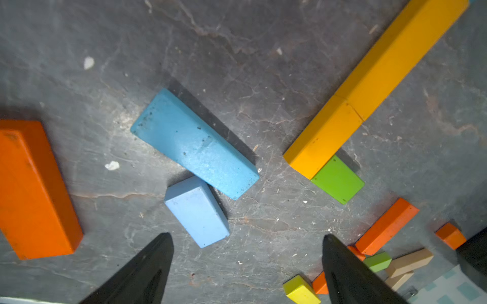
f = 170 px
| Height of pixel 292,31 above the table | 0 cm |
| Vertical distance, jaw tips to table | 6 cm |
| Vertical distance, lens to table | 11 cm |
